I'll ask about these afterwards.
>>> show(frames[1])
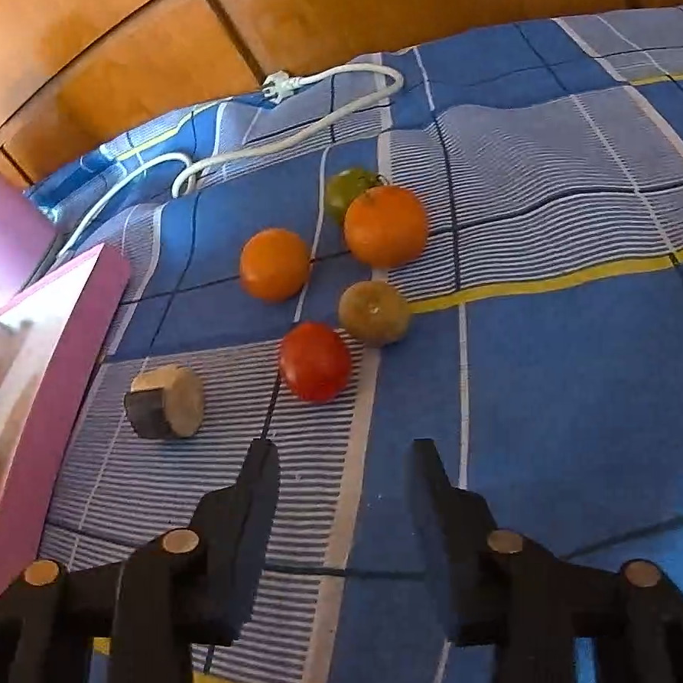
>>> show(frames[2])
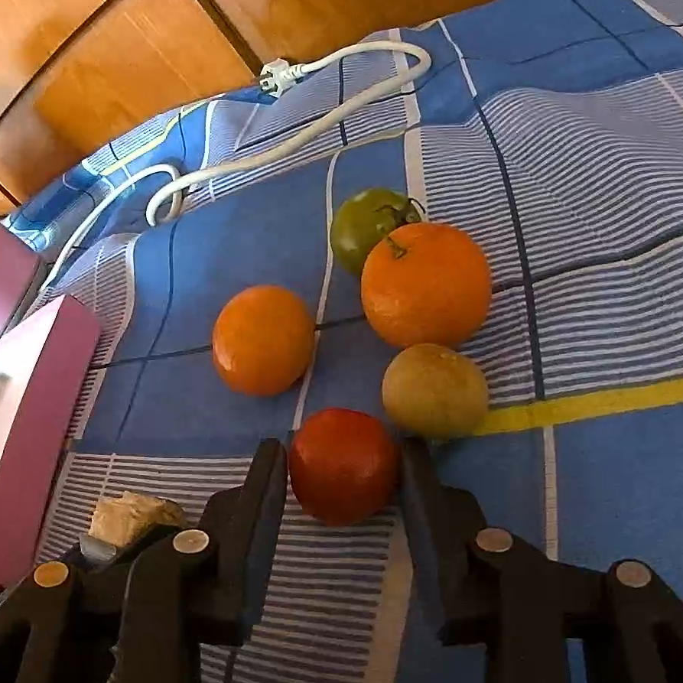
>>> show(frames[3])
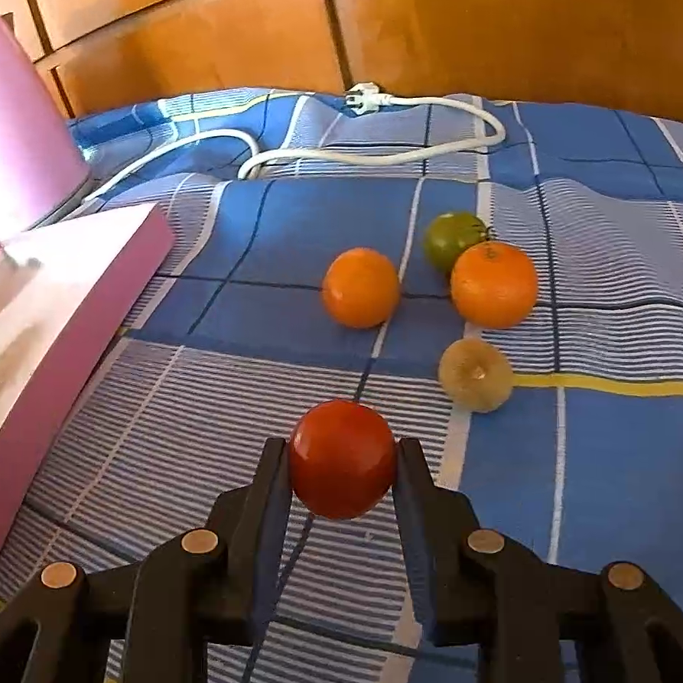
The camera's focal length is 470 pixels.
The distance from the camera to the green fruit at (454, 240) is twenty-two centimetres.
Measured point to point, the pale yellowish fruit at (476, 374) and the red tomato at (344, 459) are seven centimetres apart.
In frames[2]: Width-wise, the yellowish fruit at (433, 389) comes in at three centimetres.
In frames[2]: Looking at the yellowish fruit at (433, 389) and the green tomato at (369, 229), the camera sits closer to the yellowish fruit.
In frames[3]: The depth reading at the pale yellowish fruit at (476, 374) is sixteen centimetres.
